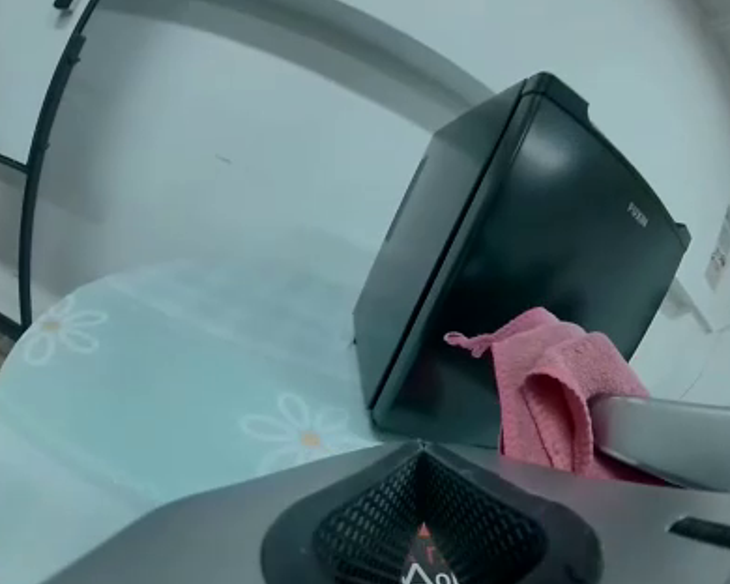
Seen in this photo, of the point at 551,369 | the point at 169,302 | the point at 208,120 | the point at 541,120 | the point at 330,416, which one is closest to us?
the point at 551,369

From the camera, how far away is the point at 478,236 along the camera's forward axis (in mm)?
257

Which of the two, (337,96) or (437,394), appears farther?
(337,96)

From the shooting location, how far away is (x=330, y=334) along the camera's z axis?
1.852ft

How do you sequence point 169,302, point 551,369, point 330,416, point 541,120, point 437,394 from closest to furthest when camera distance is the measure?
point 551,369
point 541,120
point 437,394
point 330,416
point 169,302

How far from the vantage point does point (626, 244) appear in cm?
26.3

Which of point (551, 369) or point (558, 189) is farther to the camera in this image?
point (558, 189)

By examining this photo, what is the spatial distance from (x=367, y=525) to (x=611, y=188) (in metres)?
0.380

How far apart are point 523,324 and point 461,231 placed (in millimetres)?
164

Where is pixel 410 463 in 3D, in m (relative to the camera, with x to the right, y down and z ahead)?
(0.015, 0.062, 0.091)

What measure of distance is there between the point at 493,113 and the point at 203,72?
0.844 m

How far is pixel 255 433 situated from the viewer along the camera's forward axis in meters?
0.286

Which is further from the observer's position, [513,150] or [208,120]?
[208,120]

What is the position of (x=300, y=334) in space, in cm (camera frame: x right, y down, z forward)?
(-12.1, 7.7, 52.5)

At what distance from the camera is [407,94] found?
0.737 metres

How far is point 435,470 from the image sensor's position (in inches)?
3.53

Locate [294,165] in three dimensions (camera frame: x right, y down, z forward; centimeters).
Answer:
(-20.8, -35.8, 77.8)

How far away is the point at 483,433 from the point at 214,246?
0.846 meters

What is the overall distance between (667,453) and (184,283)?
2.111 feet

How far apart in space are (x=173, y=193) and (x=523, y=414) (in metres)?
0.980

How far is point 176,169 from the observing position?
2.444 ft

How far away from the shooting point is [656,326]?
3.805 feet

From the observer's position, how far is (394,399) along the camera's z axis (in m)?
0.311
